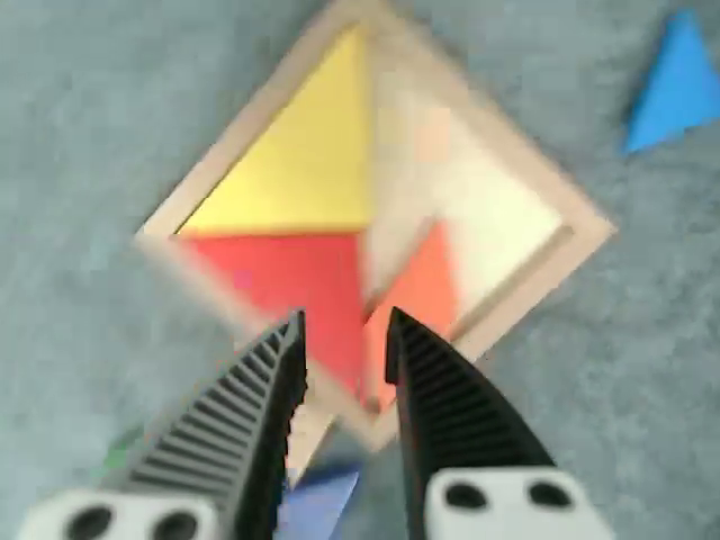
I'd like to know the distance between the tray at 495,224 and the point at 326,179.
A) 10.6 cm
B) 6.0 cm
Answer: B)
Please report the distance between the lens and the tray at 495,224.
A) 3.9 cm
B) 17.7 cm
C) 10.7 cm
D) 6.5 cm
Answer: B)
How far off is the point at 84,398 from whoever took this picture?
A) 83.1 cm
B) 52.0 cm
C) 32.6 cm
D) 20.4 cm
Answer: D)
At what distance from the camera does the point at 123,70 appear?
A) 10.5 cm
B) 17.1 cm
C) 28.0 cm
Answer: B)
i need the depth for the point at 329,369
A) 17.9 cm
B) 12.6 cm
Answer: A)
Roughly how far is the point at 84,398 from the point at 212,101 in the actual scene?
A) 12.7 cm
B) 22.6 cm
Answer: A)
